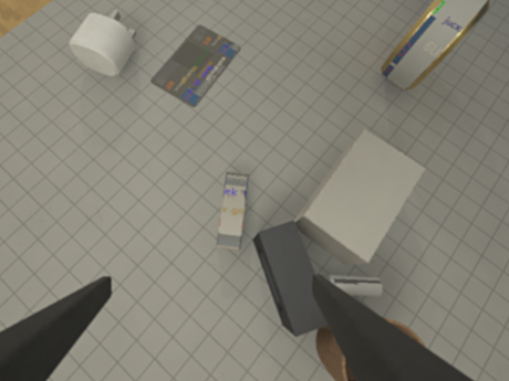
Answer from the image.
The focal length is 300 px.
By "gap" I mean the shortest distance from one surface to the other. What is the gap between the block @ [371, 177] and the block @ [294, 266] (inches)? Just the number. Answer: 0.3
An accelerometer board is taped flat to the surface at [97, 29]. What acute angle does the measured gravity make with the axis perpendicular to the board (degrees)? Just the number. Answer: 1
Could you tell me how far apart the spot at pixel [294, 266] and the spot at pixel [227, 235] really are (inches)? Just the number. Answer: 2.3
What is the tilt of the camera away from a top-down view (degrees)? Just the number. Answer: 17
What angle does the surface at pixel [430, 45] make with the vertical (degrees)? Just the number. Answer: 35
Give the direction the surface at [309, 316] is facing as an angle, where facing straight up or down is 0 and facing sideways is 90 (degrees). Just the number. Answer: 0
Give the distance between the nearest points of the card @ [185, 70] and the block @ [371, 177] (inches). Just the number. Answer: 5.4
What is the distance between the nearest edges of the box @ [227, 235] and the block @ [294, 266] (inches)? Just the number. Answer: 0.4
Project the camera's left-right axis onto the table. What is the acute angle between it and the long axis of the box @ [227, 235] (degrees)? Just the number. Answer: 84
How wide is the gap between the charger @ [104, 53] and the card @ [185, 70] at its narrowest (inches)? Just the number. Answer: 1.1
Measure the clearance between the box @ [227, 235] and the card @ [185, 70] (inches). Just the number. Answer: 3.1
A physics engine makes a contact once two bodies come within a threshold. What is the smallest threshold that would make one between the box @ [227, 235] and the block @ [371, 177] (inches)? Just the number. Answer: 1.6
